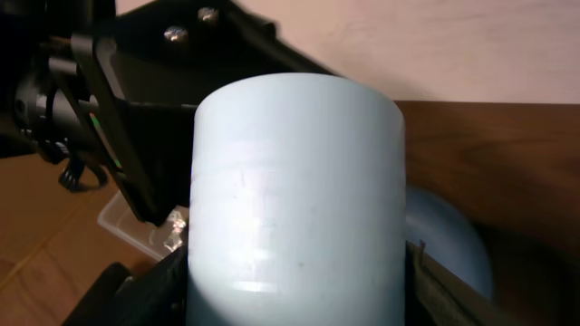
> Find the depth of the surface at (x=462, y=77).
17.1 in.
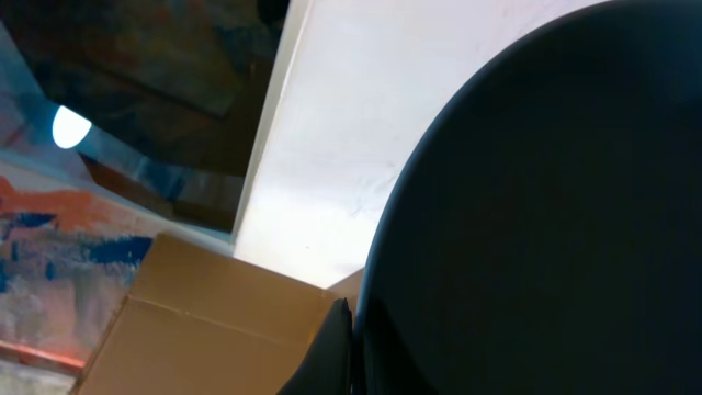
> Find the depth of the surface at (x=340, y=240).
34.8 in.
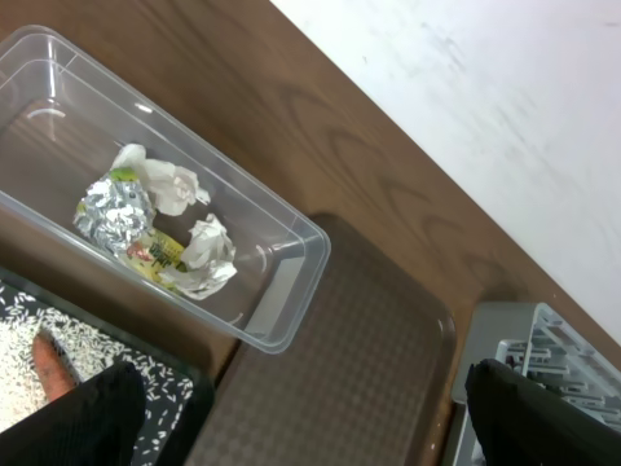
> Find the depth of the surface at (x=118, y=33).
17.7 in.
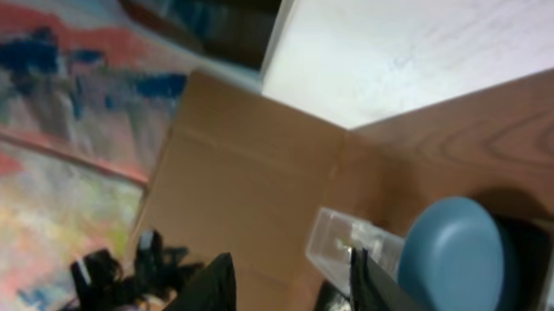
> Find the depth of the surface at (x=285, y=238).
47.0 in.
